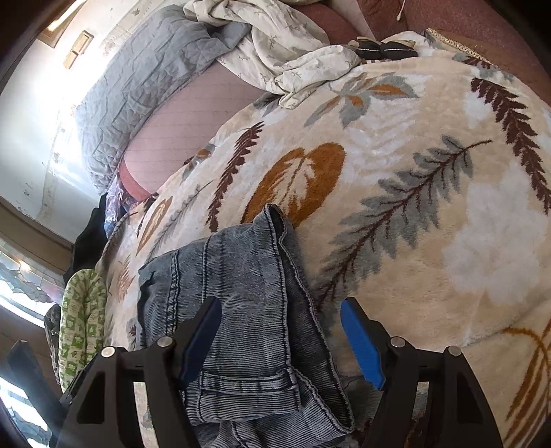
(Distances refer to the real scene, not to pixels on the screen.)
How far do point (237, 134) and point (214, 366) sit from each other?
15.92 inches

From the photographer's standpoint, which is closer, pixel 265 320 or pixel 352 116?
pixel 265 320

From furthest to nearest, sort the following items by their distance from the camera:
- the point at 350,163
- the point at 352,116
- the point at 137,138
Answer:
the point at 137,138, the point at 352,116, the point at 350,163

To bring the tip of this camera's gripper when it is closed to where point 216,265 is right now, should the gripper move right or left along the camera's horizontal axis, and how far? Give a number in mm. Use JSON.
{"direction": "left", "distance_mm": 53}

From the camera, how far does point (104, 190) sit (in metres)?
0.525

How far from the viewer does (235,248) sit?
170mm

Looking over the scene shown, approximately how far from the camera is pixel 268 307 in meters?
0.131

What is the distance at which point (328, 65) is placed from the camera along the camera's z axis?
261 millimetres

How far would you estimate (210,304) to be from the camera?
10.0 cm

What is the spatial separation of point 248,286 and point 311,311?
2.06 inches

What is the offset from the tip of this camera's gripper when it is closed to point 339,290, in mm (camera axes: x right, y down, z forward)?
(43, -2, 19)

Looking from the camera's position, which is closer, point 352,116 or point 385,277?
point 385,277

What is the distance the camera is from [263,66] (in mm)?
320

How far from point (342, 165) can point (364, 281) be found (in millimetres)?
118

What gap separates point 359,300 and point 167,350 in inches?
4.77

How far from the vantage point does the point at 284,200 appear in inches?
8.72

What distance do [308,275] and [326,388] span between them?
3.58 inches

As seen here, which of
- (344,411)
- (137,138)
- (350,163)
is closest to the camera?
(344,411)

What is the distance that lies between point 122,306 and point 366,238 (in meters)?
0.530

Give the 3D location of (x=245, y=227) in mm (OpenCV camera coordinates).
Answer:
(-29, -13, 177)

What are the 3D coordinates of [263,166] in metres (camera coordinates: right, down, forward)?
(-0.022, -0.103, 0.272)

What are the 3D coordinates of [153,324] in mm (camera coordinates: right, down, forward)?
(-111, 72, 153)

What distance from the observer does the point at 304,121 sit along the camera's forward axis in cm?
26.8

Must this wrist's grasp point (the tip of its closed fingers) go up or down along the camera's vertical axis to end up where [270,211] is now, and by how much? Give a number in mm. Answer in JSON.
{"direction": "up", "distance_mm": 62}

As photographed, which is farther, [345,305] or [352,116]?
[352,116]

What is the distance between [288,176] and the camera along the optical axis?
235 millimetres

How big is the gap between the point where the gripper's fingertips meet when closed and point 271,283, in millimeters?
20
